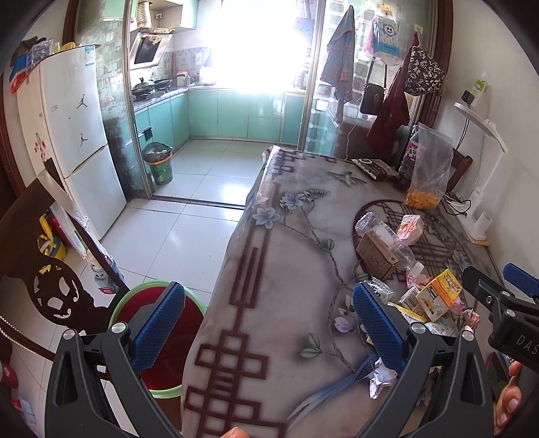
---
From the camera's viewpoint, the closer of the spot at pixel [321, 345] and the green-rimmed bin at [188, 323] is the spot at pixel [321, 345].
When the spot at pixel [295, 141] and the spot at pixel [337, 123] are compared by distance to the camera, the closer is the spot at pixel [337, 123].
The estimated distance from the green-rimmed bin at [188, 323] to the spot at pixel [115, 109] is 164 centimetres.
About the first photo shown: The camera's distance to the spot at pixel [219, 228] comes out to 144 centimetres.
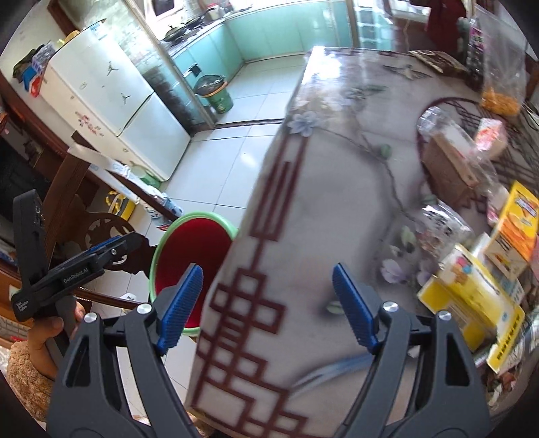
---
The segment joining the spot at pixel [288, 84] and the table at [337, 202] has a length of 189 centimetres.
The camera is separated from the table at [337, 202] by 25 centimetres.
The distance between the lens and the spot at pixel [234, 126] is 164 centimetres.
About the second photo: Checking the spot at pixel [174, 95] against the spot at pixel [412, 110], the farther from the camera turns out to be the spot at pixel [174, 95].
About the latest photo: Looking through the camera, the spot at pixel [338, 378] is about 16 centimetres away.
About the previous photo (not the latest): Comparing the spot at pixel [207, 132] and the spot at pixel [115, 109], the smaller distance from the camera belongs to the spot at pixel [115, 109].
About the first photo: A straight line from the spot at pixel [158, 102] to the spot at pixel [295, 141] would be 174 centimetres long.
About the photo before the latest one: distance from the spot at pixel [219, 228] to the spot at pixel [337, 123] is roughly 105 centimetres
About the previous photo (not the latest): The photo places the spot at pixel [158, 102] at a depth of 163 centimetres.
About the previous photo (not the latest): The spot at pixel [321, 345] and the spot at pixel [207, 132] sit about 289 centimetres from each other.
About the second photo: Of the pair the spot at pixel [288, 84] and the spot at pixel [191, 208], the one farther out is the spot at pixel [288, 84].
